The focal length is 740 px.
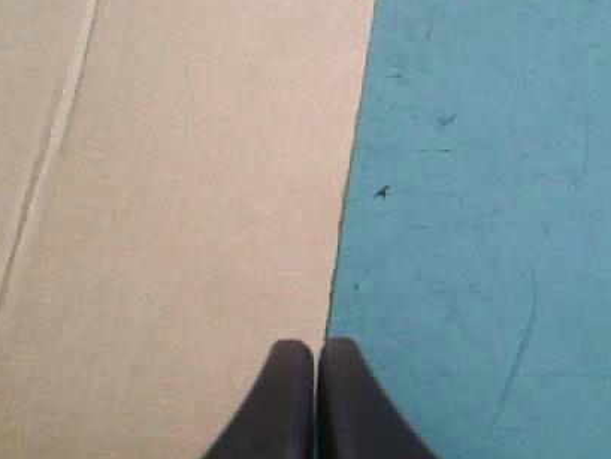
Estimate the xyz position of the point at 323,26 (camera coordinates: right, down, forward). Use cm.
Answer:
(0.6, -7.1, 25.4)

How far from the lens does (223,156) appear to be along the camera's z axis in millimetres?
244

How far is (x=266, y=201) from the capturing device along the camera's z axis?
240mm

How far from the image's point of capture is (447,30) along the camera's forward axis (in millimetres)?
252

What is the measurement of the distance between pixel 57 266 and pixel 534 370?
151mm

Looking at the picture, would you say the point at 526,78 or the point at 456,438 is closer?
the point at 456,438

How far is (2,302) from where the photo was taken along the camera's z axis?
0.23 meters

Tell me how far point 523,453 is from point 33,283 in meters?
0.16

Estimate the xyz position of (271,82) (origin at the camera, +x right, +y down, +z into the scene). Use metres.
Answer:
(-0.012, -0.050, 0.250)

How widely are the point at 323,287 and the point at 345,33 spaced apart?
89 mm

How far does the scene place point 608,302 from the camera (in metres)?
0.23

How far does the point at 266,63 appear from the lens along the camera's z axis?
0.25 metres

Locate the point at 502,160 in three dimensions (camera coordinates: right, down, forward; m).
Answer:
(0.064, -0.022, 0.240)

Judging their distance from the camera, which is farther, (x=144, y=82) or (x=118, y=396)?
(x=144, y=82)

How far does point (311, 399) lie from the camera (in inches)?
3.94

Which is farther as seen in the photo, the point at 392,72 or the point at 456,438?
the point at 392,72

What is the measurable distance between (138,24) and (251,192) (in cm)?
7.4

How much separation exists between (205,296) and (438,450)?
8.3cm

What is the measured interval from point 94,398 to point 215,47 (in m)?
0.12

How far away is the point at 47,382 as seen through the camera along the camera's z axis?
0.23 meters

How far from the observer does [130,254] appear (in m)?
0.24
